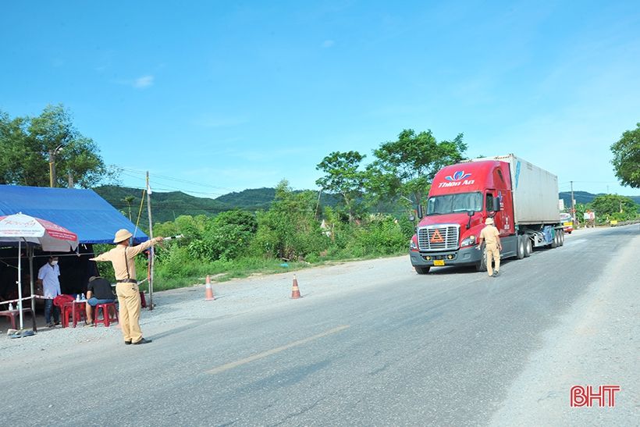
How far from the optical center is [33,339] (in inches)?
396

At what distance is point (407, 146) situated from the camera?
38750 millimetres

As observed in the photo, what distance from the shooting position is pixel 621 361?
5.88 meters

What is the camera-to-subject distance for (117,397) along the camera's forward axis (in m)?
5.23

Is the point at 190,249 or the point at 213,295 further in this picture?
the point at 190,249

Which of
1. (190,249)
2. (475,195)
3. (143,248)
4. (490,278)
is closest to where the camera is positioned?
(143,248)

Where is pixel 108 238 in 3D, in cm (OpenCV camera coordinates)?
(-544, 64, 1325)

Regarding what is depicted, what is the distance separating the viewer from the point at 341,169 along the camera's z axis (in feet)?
166

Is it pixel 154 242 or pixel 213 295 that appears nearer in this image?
pixel 154 242

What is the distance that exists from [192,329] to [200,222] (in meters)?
41.2

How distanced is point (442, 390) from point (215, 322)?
20.9 feet

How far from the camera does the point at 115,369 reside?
657 centimetres

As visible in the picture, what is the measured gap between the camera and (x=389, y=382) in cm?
523

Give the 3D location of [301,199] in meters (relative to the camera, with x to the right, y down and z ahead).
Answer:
(-1.92, -1.47, 53.88)

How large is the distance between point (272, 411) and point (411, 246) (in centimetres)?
1330

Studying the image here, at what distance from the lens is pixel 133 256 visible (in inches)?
342

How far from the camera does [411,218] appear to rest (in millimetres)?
38812

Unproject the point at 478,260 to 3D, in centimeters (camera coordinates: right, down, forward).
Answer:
(509, 150, 1648)

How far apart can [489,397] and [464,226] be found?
12232 mm

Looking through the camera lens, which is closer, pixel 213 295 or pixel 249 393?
pixel 249 393

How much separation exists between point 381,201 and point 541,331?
3542 cm

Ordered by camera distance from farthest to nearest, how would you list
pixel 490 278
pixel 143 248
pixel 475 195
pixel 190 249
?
1. pixel 190 249
2. pixel 475 195
3. pixel 490 278
4. pixel 143 248

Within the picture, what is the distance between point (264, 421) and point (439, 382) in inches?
74.2
